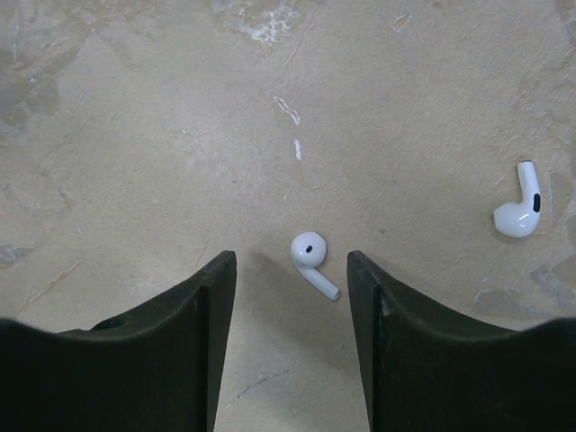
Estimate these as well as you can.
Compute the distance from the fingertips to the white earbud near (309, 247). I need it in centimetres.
1.0 cm
